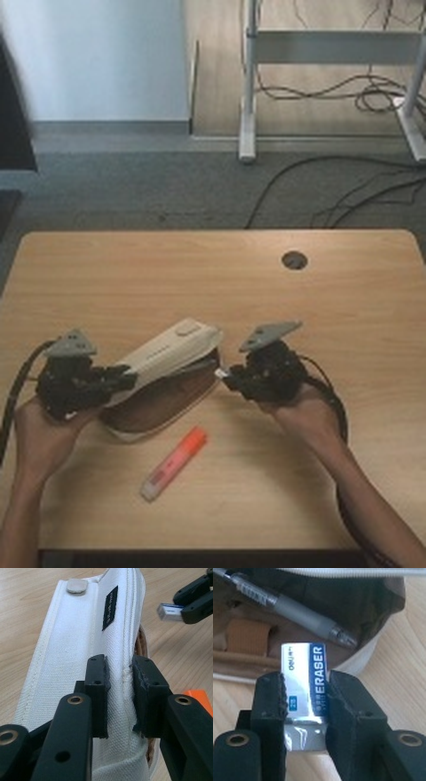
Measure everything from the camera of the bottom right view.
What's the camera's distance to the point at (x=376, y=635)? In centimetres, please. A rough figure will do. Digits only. 16
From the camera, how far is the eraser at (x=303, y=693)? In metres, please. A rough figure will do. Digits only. 0.09
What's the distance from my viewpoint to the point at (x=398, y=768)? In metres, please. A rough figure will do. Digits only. 0.06
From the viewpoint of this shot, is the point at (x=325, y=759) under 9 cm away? No.
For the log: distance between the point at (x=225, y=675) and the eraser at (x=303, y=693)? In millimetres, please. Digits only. 83
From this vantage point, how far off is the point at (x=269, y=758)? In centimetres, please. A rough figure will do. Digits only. 7
